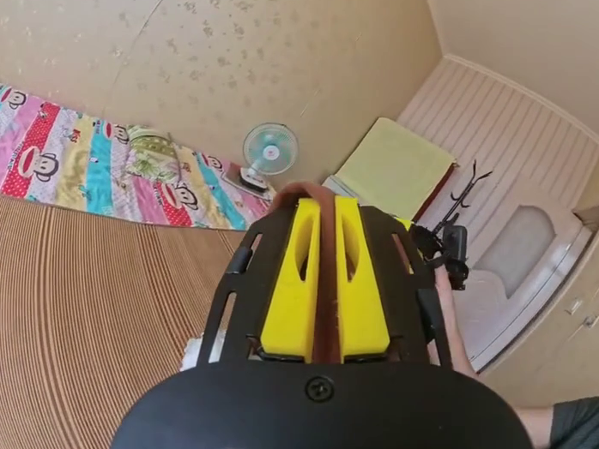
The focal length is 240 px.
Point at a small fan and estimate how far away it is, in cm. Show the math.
Pixel: (269, 148)
Edges: (247, 137), (282, 172)
Apparent size = √((282 − 247)² + (172 − 137)²) = 49 px
True size ≈ 32.6 cm
Depth = focal length × true size / apparent size = 240 × 32.6 / 49 = 159.7 cm
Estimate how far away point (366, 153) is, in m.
2.450
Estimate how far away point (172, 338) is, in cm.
47.4
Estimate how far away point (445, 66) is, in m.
2.554
